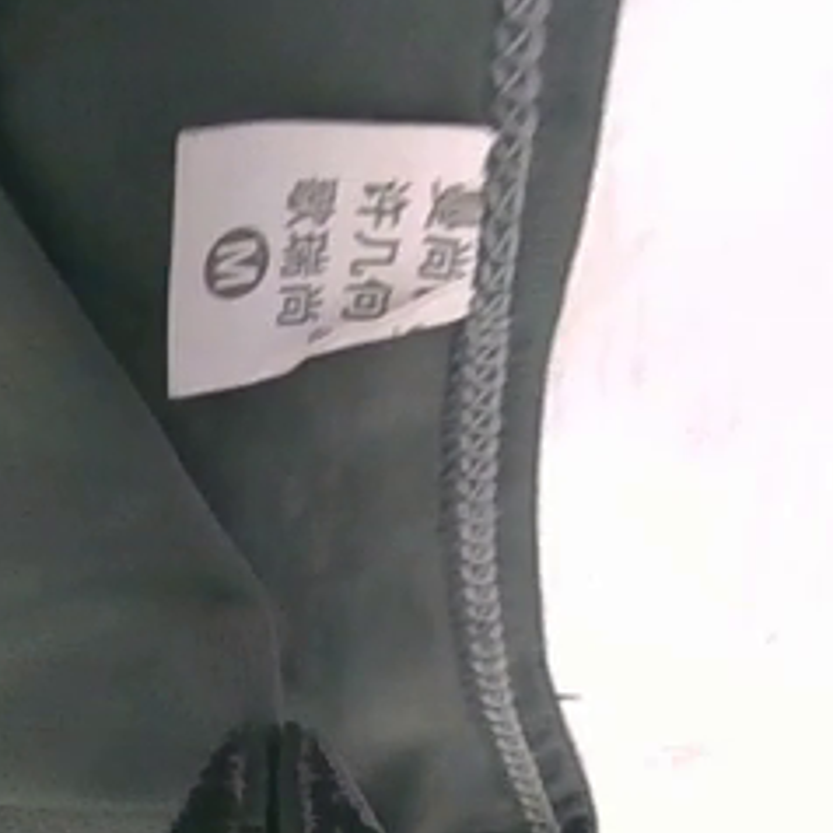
> What distance is the white label located at 334,250 from the camera at? Reply in plain English.
Maybe 11.4 cm.
> Do you know how wide the white label located at 334,250 is? Reply in plain English.
Around 2.6 cm across.
